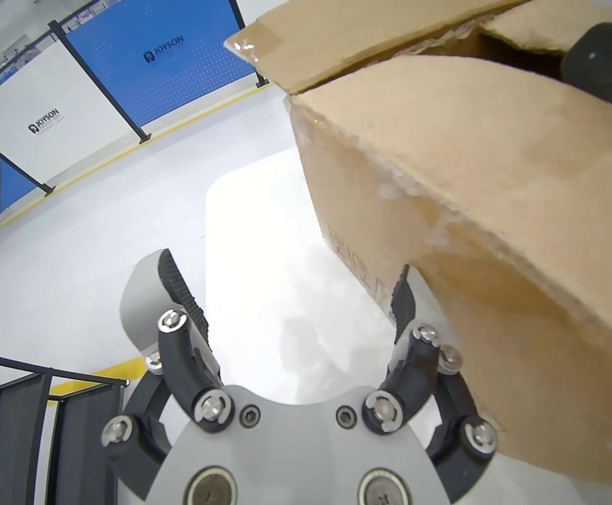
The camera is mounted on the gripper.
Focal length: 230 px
Report the depth value at the spot at (280,111). Answer in feet. Answer in a sentence. -> The picture puts the spot at (280,111) at a depth of 6 feet.
Report the depth value at the spot at (183,257). Answer in feet. Answer in a sentence. -> The picture puts the spot at (183,257) at a depth of 4 feet.
Report the depth value at the spot at (199,105). Answer in feet. Answer in a sentence. -> The picture puts the spot at (199,105) at a depth of 8 feet.
Report the depth value at the spot at (151,170). Answer in feet. Answer in a sentence. -> The picture puts the spot at (151,170) at a depth of 7 feet.
Report the depth value at the spot at (110,196). Answer in feet. Answer in a sentence. -> The picture puts the spot at (110,196) at a depth of 7 feet.
Report the depth value at the spot at (154,24). Answer in feet. Answer in a sentence. -> The picture puts the spot at (154,24) at a depth of 6 feet.
What's the straight distance from the spot at (183,257) over to the spot at (199,105) in feet? Answer in a sentence. -> Taking depth into account, the spot at (183,257) and the spot at (199,105) are 7 feet apart.
